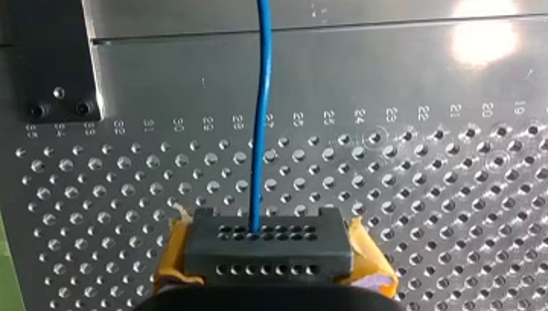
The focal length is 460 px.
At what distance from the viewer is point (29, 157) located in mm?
311

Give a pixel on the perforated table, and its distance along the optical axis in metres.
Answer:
(468, 205), 0.317 metres

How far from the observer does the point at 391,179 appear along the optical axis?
315mm

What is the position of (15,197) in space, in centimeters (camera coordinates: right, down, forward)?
(-18.2, 3.0, 31.9)

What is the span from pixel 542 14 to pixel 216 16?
196 millimetres

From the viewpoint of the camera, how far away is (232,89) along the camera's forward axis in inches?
11.68

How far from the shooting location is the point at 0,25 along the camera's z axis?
0.286 m

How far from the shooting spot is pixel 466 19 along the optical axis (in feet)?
0.933

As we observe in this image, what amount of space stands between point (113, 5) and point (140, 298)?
0.208 metres

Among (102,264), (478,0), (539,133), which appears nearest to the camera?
(478,0)

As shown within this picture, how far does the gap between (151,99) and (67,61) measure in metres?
0.056

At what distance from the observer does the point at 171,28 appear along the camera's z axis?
28.7 centimetres

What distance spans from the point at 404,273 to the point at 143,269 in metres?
0.191

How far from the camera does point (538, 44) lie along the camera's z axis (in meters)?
0.288

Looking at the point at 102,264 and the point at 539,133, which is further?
the point at 102,264

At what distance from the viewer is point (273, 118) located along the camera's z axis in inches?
11.87

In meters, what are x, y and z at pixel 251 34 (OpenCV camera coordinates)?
(-0.014, -0.075, 0.287)

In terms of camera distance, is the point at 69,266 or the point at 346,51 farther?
the point at 69,266
